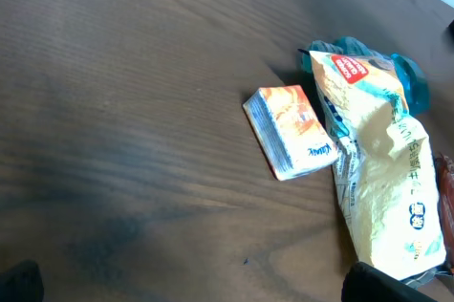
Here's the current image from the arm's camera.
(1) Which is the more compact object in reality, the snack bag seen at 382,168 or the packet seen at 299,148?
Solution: The packet.
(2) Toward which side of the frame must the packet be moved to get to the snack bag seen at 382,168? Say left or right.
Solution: Right.
